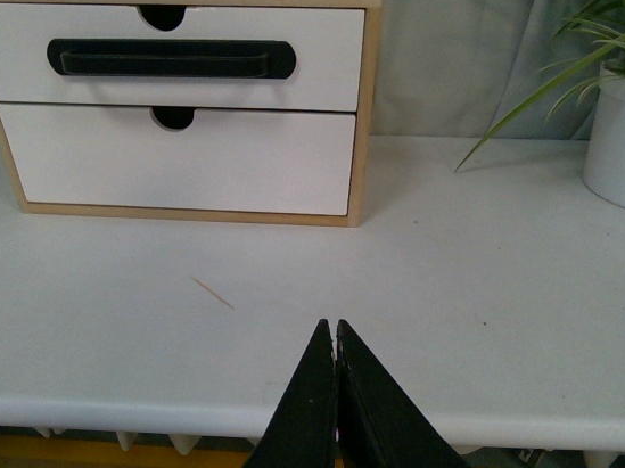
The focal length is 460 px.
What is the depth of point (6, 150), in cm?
43.0
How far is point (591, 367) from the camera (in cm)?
30.2
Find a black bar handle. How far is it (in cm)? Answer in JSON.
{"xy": [269, 59], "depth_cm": 35.3}
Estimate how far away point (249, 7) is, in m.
0.343
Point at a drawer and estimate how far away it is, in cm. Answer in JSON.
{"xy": [14, 33], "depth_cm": 36.7}
